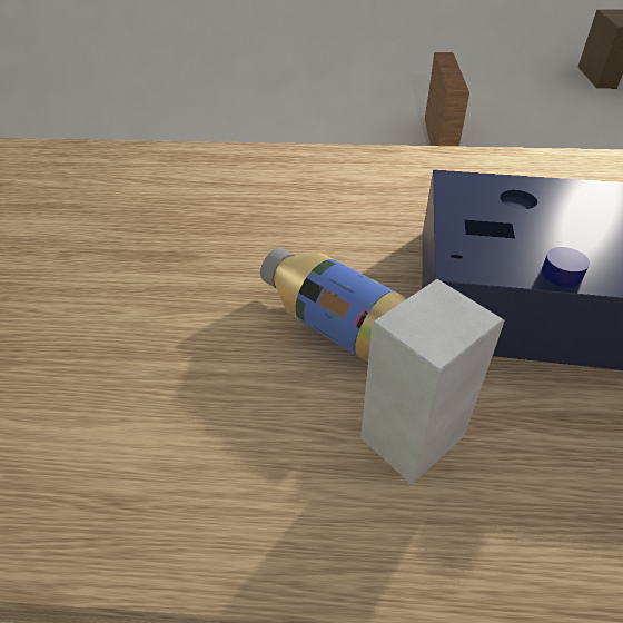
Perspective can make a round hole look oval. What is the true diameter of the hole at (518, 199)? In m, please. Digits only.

0.029

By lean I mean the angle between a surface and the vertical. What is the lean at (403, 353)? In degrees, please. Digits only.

1

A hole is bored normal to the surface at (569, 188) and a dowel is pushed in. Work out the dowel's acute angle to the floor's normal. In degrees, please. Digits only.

0

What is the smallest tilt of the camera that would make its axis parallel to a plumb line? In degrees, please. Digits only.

46

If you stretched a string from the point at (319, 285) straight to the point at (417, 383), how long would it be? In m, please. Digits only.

0.131

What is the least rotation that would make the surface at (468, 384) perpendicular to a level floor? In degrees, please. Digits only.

0

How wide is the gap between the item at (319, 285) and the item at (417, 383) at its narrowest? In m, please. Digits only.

0.027

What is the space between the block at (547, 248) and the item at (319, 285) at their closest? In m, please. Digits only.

0.007

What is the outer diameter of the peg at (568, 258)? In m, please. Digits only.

0.026

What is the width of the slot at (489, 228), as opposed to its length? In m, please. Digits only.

0.019

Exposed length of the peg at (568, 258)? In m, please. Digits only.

0.013

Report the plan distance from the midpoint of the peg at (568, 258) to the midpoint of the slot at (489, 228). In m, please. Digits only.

0.062

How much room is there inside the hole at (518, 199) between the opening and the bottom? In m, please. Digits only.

0.006

